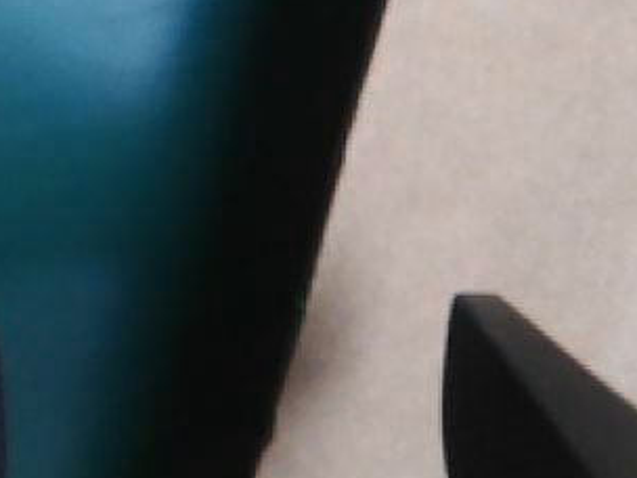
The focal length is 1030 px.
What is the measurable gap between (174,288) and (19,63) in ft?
0.127

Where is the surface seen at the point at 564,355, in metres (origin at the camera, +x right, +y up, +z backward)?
(0.023, -0.011, -0.105)

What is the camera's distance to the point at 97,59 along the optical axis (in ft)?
0.406

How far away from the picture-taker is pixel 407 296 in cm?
15.9

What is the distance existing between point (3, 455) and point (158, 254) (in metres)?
0.033

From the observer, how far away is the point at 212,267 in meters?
0.143

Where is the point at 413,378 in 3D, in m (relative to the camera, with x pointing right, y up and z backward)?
(0.014, -0.021, -0.167)

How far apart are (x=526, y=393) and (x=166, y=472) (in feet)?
0.233

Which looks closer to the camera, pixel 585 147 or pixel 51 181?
pixel 51 181

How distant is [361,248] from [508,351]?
48mm

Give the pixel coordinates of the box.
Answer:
(600, 74)

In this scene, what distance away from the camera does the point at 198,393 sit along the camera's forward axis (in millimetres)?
150

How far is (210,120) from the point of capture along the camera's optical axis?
0.439 feet

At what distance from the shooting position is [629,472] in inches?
3.36

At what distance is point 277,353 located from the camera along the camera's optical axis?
6.01 inches

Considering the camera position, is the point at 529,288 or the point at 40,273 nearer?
the point at 40,273

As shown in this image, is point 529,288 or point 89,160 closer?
point 89,160

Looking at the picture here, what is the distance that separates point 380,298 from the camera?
156 millimetres
